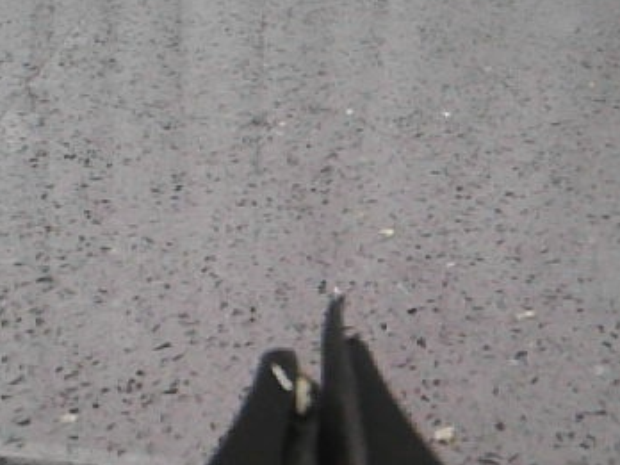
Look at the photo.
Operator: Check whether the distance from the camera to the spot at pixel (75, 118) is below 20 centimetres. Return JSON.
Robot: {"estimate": false}
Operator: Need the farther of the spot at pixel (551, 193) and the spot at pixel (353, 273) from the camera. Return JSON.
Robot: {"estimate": "spot at pixel (551, 193)"}
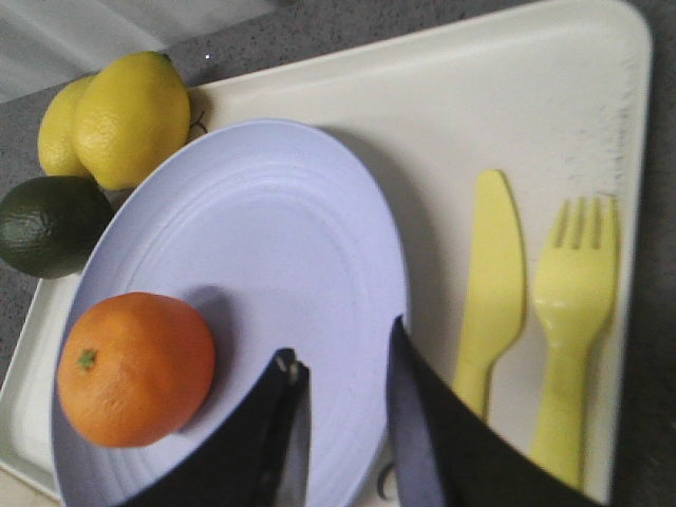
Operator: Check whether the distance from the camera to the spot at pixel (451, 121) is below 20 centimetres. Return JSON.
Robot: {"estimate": false}
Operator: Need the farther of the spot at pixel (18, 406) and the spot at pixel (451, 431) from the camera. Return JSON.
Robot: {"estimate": "spot at pixel (18, 406)"}
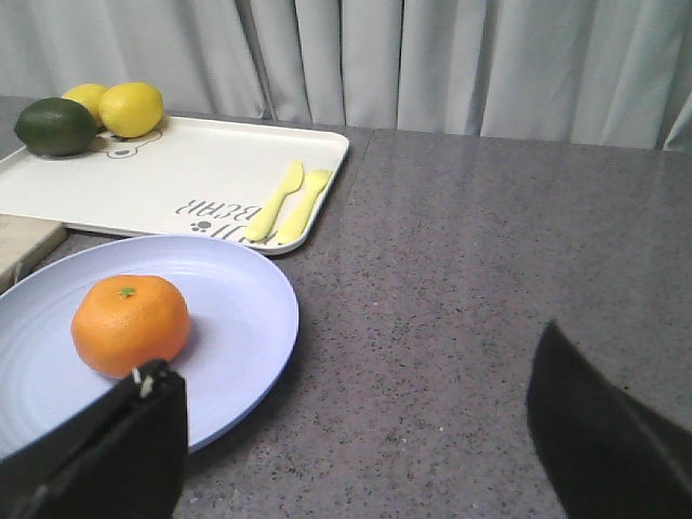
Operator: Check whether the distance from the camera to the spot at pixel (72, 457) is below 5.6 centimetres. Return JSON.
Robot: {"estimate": false}
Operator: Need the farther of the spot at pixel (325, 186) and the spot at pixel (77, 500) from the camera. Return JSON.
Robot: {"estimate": "spot at pixel (325, 186)"}
